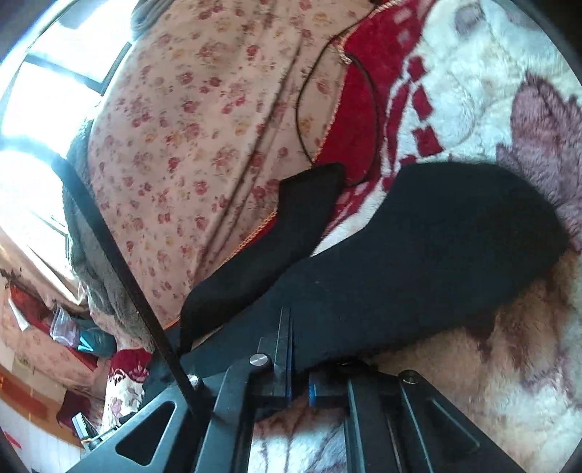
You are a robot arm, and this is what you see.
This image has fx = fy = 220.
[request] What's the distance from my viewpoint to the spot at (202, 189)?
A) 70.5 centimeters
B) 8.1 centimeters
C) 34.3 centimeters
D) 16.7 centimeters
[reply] C
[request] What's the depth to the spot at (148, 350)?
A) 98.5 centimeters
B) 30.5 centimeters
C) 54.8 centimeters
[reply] C
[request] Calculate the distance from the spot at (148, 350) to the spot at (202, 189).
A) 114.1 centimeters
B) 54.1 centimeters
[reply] B
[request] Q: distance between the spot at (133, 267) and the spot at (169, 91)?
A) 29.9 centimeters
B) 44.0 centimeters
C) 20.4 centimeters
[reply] B
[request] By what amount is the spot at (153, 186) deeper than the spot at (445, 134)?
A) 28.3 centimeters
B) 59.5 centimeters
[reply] A
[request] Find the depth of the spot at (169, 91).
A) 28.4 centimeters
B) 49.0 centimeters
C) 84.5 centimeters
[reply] A
